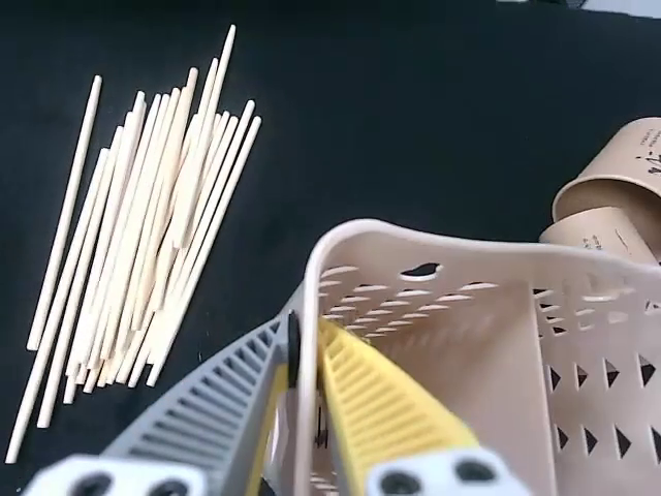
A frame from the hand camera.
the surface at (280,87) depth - 36 centimetres.
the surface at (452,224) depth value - 33 centimetres.
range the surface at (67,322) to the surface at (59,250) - 5 centimetres.
